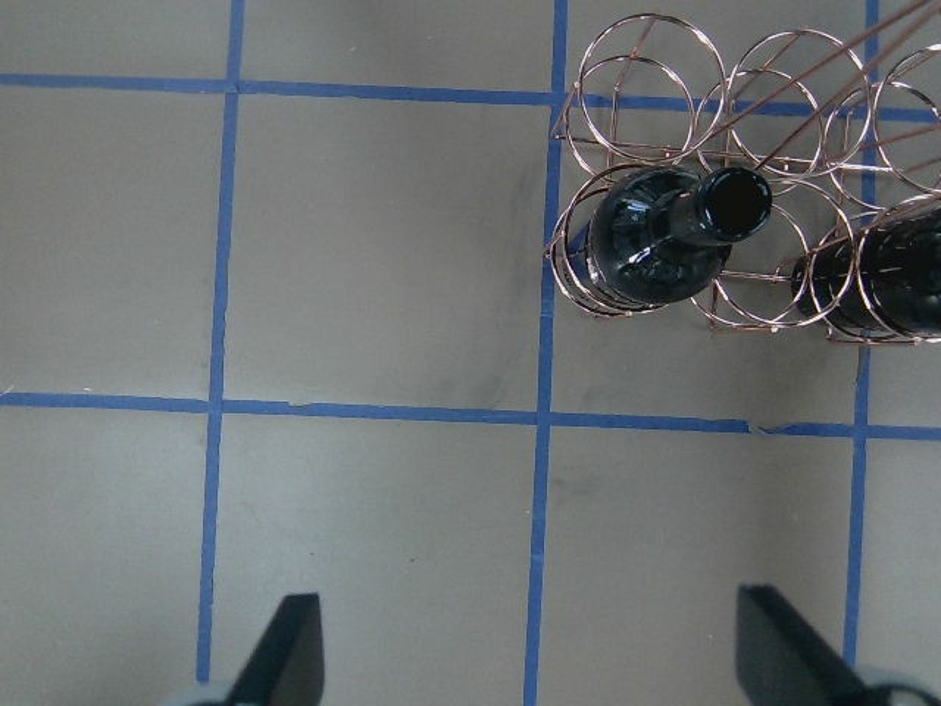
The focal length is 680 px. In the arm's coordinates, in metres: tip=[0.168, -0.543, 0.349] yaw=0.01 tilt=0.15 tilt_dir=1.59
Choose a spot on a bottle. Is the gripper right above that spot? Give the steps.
Bottle: at (665, 228)
Spot straight below the gripper: (493, 458)
Gap right in the image ≈ 0.075 m
Gap up in the image ≈ 0.122 m
Image right, in the arm's axes = (cos(yaw), sin(yaw)) = (cos(0.01), sin(0.01)) = (1.000, 0.010)
Image up, in the arm's axes = (-sin(yaw), cos(yaw)) = (-0.010, 1.000)
Move = gap right × image right + gap up × image up = 0.075 × (1.000, 0.010) + 0.122 × (-0.010, 1.000) = (0.074, 0.123) m
Goal = tip + move = (0.168, -0.543) + (0.074, 0.123) = (0.242, -0.420) m
Length of the move = √(0.074² + 0.123²) = 0.144 m
Lined up (within 0.02 m)? 0.144 ≥ 0.02, so no
